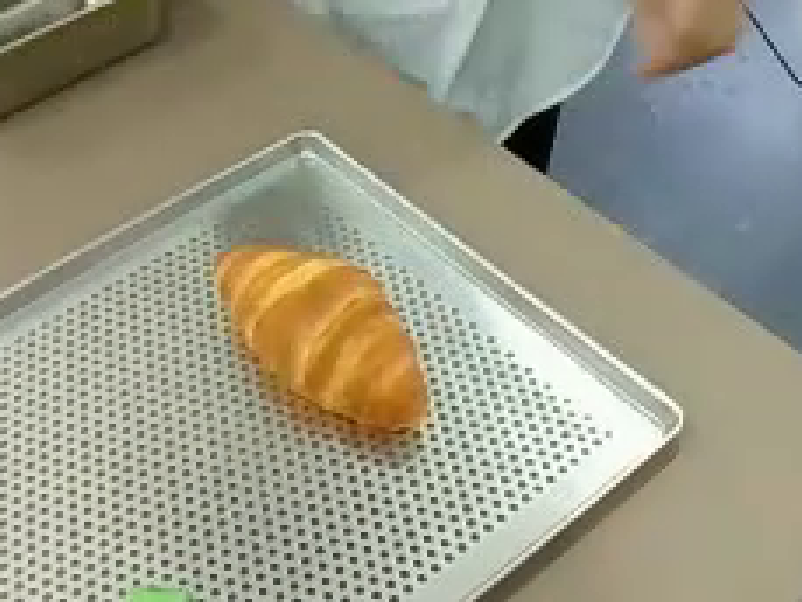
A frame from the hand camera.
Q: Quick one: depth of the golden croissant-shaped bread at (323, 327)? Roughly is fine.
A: approximately 23 in
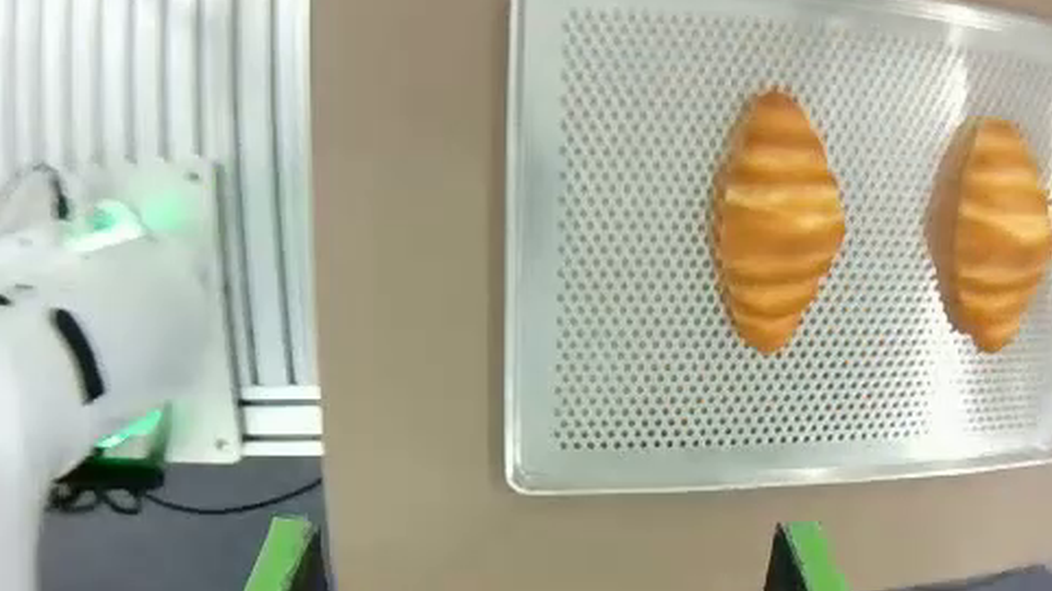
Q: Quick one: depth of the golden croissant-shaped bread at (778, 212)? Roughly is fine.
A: approximately 16 in
